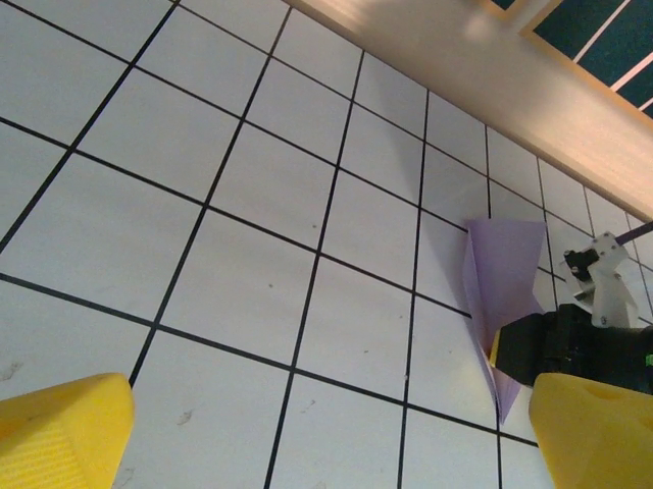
| farther from camera (the paper plane at x=505, y=269 vs point x=525, y=169) | Point x=525, y=169. |
| point x=564, y=450 vs point x=472, y=398 closest | Point x=564, y=450. |
| point x=255, y=84 z-depth | 391 mm. |
| point x=159, y=208 distance from lens | 295 mm. |
| Euclidean point x=110, y=151–the paper plane at x=505, y=269 | 401 mm. |
| measured depth of point x=525, y=381 | 326 mm. |
| point x=110, y=151 z distance from camera | 296 mm. |
